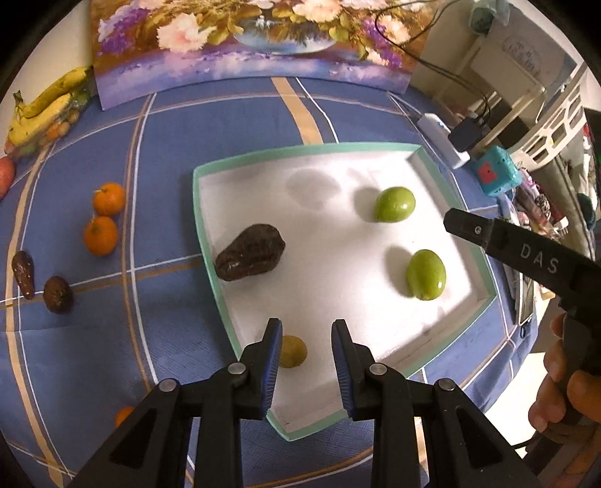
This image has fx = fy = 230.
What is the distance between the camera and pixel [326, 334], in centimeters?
About 18.3 cm.

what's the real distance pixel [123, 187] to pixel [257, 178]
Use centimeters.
Estimated: 14.7 cm.

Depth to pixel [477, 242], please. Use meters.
About 0.119 m from the camera.

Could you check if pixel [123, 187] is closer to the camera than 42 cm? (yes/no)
yes

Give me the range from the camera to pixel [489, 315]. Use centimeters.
Somewhere near 24.2 cm.

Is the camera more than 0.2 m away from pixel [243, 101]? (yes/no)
yes

